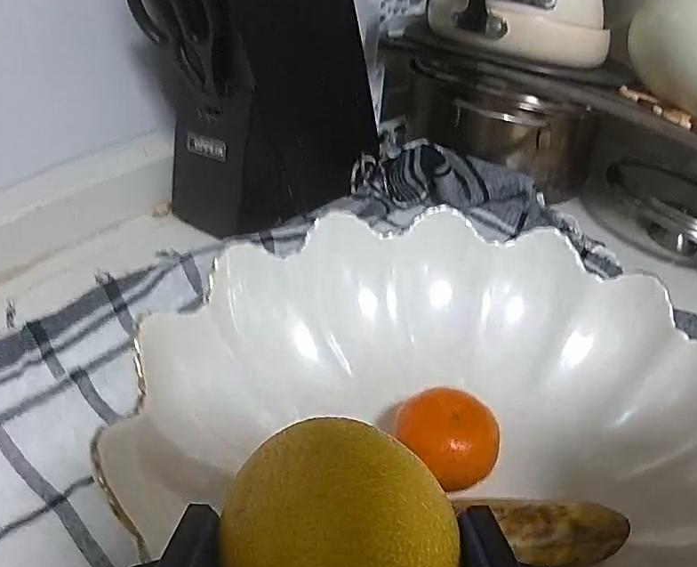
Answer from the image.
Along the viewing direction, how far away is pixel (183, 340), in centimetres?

21.9 cm

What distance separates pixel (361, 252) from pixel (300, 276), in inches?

1.5 in

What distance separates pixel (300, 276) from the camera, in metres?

0.275 m

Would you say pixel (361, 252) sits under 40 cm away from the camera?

Yes

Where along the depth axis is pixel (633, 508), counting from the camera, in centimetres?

21.6 cm

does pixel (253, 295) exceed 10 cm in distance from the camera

Yes

